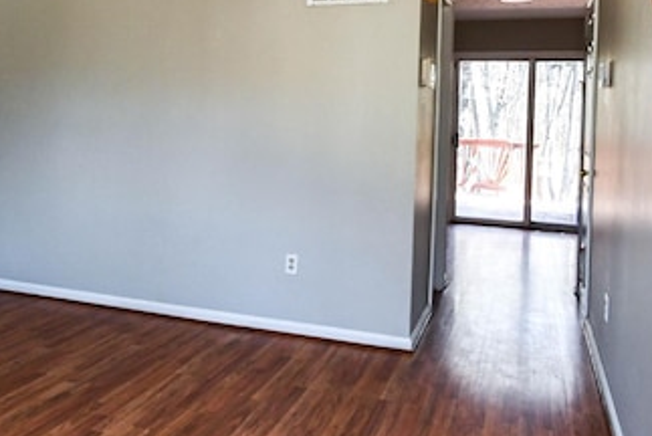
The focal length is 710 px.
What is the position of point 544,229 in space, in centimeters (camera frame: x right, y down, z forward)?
(256, 13, 849)

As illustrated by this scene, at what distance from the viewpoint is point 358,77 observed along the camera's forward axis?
3875 millimetres

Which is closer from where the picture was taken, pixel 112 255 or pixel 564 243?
pixel 112 255

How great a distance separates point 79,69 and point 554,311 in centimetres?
351

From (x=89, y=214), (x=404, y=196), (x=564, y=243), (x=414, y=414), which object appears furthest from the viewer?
(x=564, y=243)

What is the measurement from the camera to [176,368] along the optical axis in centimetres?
352

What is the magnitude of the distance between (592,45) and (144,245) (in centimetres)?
303

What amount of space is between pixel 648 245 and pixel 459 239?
18.3ft

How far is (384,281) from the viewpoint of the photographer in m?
3.93

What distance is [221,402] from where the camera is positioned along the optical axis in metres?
3.11

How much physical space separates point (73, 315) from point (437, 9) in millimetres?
2922

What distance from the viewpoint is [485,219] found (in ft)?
29.3

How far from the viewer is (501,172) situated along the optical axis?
29.1 feet

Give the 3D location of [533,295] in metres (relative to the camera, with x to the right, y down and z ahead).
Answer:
(1.51, 0.57, 5.27)

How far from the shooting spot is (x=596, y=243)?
157 inches

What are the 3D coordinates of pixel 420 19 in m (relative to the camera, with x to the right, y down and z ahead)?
(0.50, -1.06, 3.79)

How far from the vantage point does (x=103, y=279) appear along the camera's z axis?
4.55 meters

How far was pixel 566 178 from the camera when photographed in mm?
8575

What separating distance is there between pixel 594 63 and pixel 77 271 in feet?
11.5

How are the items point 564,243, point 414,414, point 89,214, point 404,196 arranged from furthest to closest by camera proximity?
point 564,243, point 89,214, point 404,196, point 414,414

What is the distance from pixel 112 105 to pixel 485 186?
567 cm

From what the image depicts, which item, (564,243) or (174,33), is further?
(564,243)

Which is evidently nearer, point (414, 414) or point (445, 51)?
point (414, 414)
